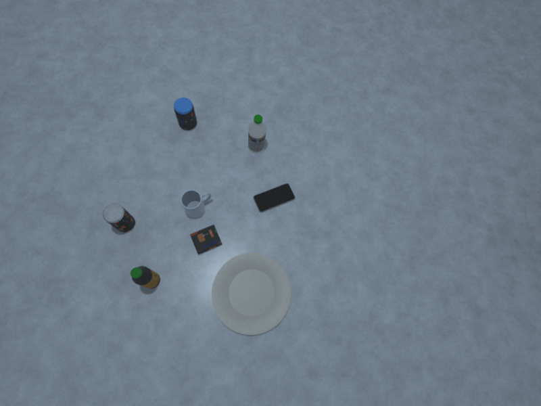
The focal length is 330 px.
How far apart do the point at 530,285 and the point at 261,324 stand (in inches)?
38.98

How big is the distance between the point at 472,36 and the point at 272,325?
1661 millimetres

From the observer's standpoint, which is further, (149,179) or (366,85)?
(366,85)

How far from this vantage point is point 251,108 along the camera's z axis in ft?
4.456

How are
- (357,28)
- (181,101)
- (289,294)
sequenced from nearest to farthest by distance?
(289,294) < (181,101) < (357,28)

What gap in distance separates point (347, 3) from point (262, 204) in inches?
45.63

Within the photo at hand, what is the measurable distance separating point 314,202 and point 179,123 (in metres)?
0.606

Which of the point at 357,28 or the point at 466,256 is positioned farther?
the point at 357,28

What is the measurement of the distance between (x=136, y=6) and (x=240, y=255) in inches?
49.58

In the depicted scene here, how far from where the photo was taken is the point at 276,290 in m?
1.104

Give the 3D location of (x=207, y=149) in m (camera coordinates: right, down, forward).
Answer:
(-0.248, -0.211, 1.276)

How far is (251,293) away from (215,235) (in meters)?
0.231

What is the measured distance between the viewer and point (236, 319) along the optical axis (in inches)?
41.66

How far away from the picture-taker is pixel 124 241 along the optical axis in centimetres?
112.7

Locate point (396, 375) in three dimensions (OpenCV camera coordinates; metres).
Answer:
(0.405, 0.553, 1.048)

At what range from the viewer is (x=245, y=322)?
1.058 meters

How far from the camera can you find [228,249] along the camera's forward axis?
114.6 centimetres

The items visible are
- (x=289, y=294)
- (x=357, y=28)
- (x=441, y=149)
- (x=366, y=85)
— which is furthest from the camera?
(x=357, y=28)

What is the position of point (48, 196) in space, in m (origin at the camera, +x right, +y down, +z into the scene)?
(-0.791, -0.023, 1.161)

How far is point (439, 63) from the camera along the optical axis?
152.8cm

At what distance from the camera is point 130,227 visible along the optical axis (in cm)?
111.7

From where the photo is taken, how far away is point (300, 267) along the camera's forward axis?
3.753ft
